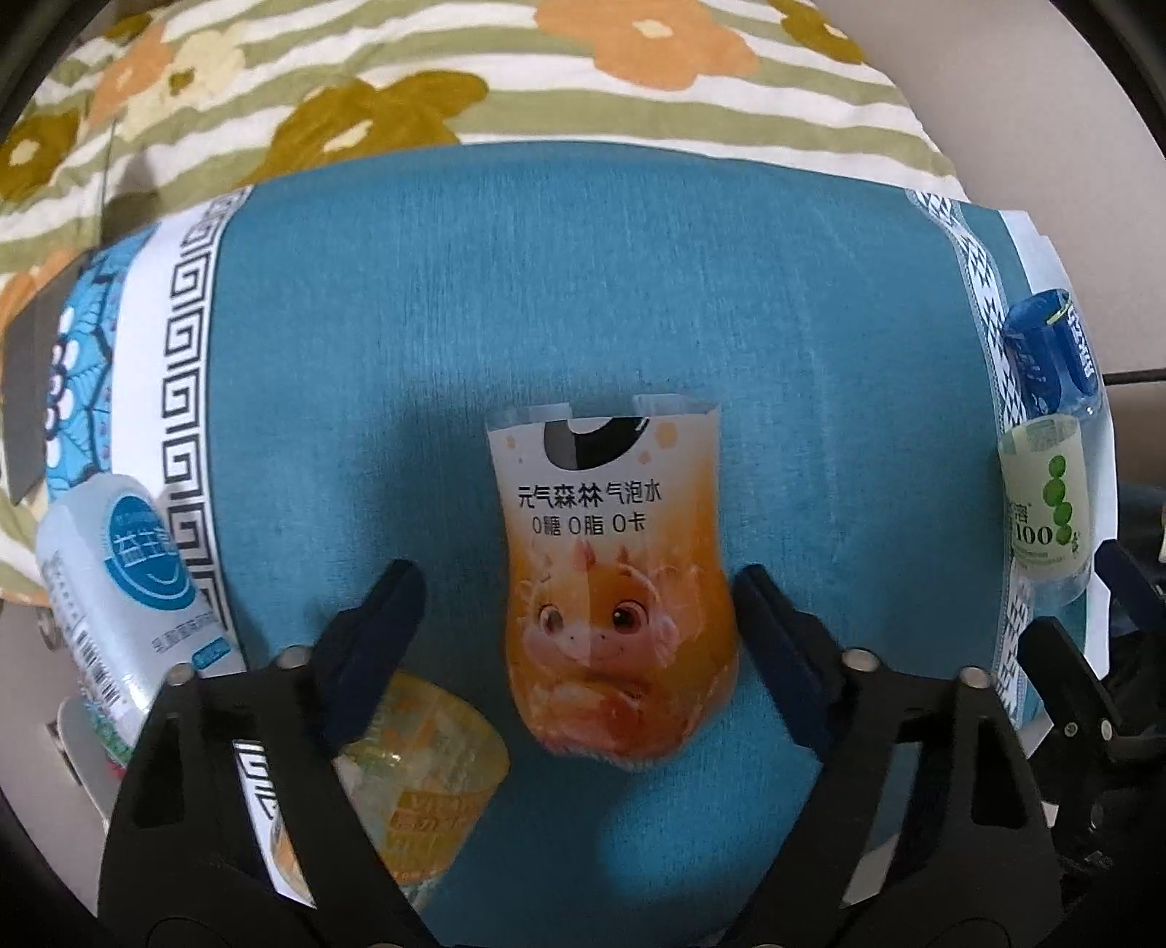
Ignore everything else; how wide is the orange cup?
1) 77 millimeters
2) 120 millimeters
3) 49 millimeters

3) 49 millimeters

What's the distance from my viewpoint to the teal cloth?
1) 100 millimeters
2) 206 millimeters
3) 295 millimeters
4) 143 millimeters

4) 143 millimeters

